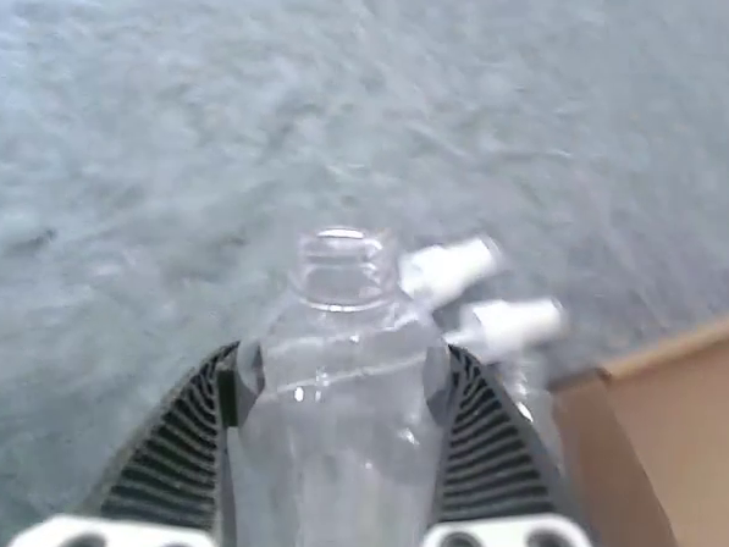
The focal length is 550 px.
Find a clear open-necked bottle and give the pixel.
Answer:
(338,341)

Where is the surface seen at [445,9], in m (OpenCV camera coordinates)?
(0.046, -0.151, 0.315)

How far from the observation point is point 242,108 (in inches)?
10.56

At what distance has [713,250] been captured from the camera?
286mm

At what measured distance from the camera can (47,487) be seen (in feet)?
0.645

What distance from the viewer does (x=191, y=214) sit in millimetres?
244

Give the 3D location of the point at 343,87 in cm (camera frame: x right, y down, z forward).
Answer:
(-1.1, -9.6, 28.2)

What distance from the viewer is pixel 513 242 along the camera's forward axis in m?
0.265

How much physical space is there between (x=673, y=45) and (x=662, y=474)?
25.4 cm

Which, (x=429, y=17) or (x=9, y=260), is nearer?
(x=9, y=260)

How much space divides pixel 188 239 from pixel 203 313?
0.112 feet

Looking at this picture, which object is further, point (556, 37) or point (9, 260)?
point (556, 37)

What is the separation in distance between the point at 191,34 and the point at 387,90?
0.103 metres

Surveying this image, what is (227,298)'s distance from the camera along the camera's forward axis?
0.233 metres

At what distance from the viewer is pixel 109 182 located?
0.243 m

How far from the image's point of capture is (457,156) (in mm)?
278

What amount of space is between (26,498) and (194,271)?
0.331 ft
